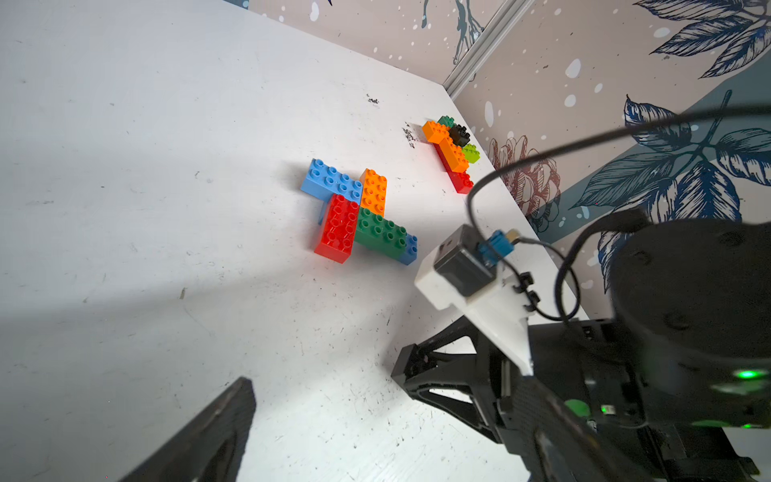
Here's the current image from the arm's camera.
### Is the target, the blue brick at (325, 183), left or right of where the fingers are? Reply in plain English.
Left!

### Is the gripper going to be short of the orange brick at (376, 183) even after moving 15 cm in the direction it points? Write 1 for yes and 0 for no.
1

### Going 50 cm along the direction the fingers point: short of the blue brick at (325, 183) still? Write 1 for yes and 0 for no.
0

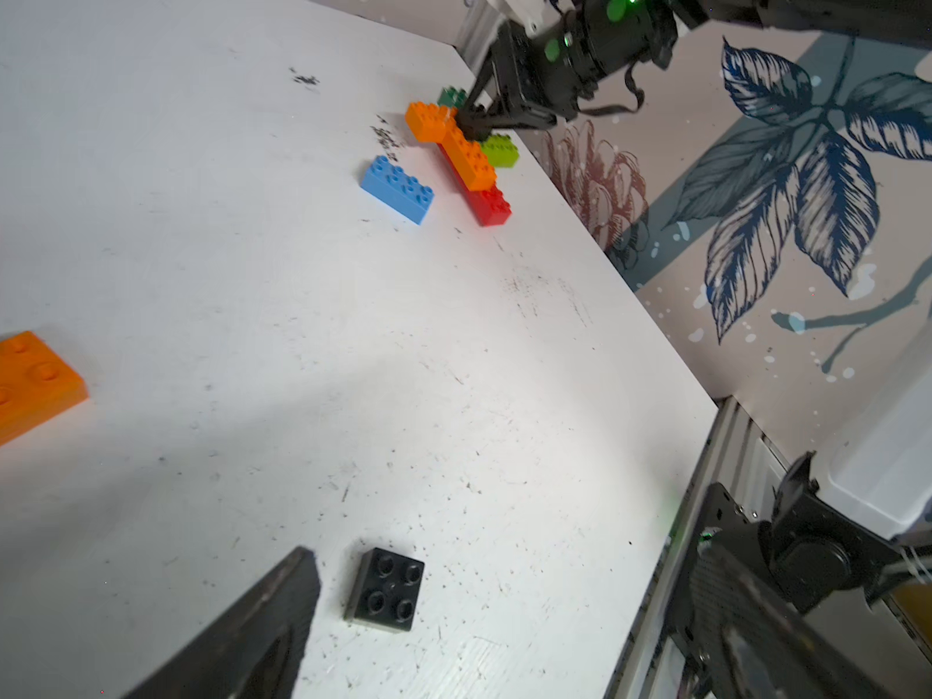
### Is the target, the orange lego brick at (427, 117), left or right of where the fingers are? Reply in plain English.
Left!

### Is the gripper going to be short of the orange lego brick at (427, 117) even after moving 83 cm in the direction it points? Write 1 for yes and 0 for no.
0

